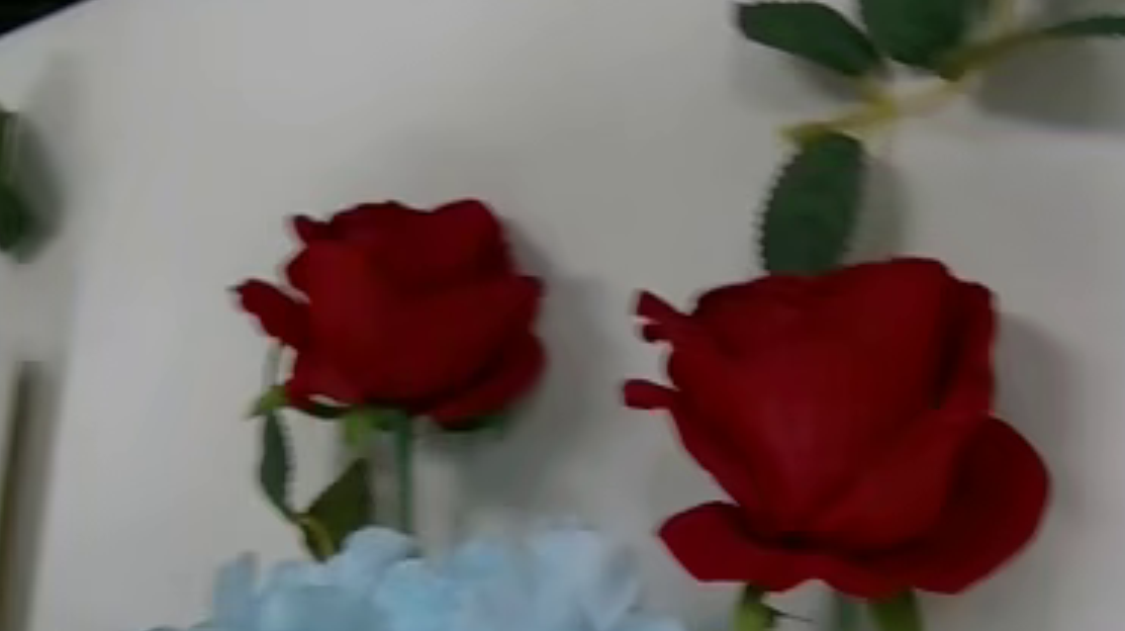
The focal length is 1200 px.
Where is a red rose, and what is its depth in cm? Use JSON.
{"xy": [862, 429], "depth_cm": 23.8}
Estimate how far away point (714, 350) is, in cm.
24.7
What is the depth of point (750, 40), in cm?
33.2
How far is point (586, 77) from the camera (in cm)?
37.5
